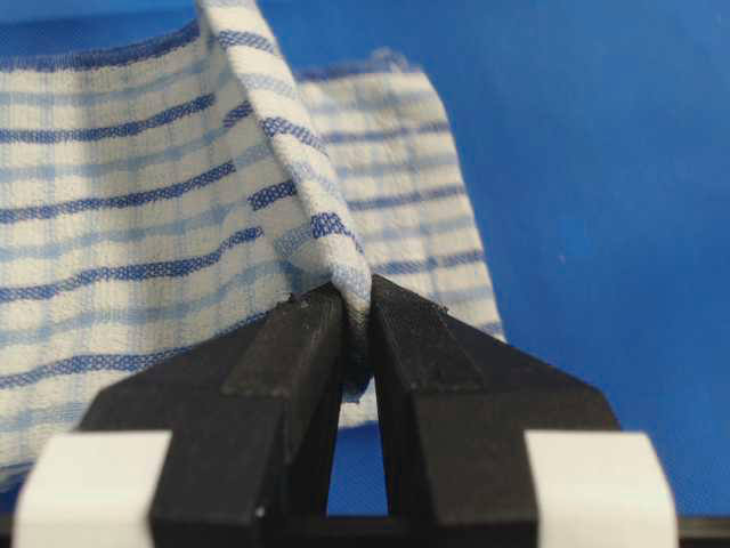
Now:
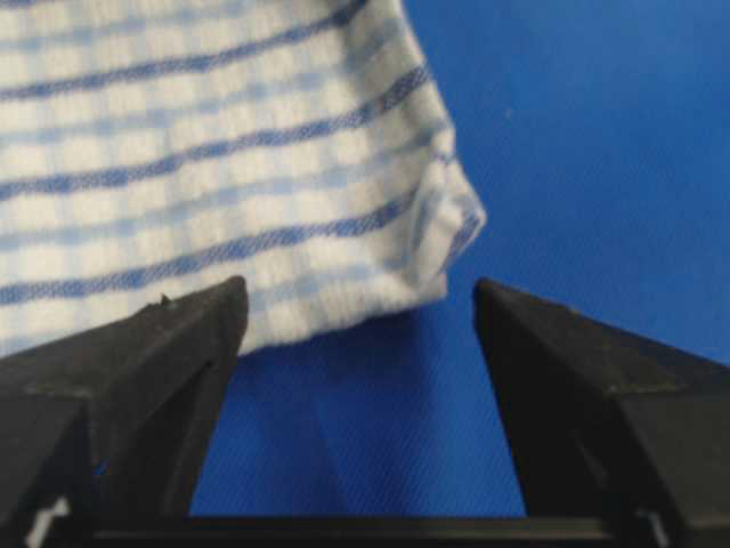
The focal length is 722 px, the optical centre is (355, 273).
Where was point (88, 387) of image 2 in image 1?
on the gripper
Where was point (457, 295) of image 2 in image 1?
hidden
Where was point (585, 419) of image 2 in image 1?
on the gripper
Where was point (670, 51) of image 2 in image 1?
[682, 225]
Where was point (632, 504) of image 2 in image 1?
on the gripper
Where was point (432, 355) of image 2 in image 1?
hidden
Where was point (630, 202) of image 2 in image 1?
[649, 339]
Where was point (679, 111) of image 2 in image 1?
[688, 272]
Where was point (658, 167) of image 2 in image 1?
[671, 314]
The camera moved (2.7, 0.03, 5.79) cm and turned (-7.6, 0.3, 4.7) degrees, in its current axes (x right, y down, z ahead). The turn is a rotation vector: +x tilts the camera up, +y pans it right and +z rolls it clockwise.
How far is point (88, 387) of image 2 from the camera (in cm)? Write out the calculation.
In image 1: it moves with the camera, so can't triangulate
Depth ≈ 9.5 cm
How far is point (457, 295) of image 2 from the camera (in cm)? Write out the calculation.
In image 1: hidden, so can't triangulate
Depth ≈ 18.4 cm
